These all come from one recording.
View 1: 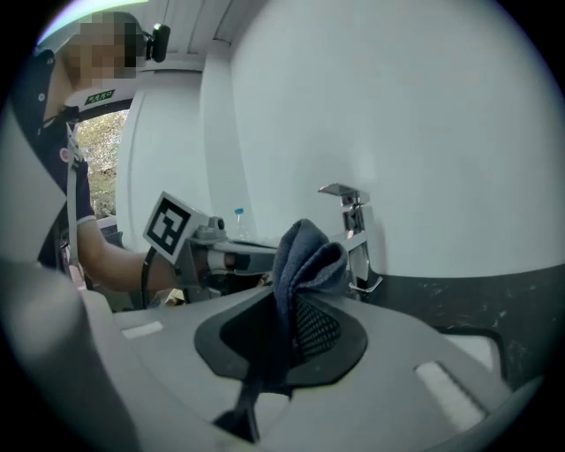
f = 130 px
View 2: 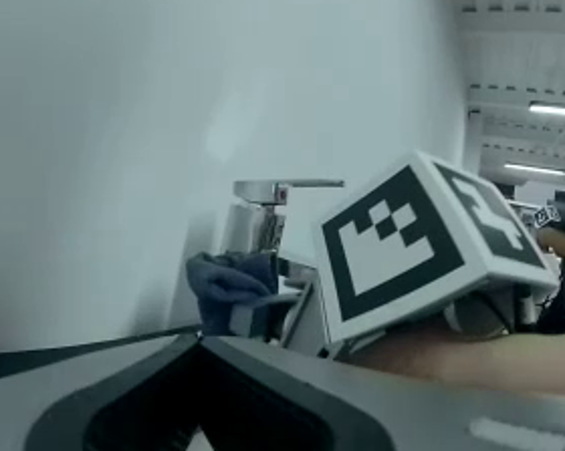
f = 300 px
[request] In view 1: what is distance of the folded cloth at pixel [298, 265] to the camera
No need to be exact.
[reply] I'd say 10cm.
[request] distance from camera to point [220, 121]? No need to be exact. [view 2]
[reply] Its depth is about 32cm.
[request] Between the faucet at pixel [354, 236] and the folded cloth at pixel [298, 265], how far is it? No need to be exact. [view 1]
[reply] About 13cm, straight-line.
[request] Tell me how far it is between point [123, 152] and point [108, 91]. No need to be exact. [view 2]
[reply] The distance is about 5cm.
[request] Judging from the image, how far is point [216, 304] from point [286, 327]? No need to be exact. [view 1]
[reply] I'd say 6cm.
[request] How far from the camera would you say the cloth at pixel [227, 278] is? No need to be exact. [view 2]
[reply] It's about 25cm away.
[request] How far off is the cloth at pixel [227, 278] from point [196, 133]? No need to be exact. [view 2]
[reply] 15cm
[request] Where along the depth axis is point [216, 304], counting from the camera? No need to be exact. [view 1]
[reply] 7cm.
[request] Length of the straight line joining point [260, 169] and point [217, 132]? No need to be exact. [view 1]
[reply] About 36cm apart.
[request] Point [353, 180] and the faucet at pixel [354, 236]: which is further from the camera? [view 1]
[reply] Point [353, 180], it's more distant.
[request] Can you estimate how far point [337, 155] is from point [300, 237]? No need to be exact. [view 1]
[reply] I'd say 27cm.
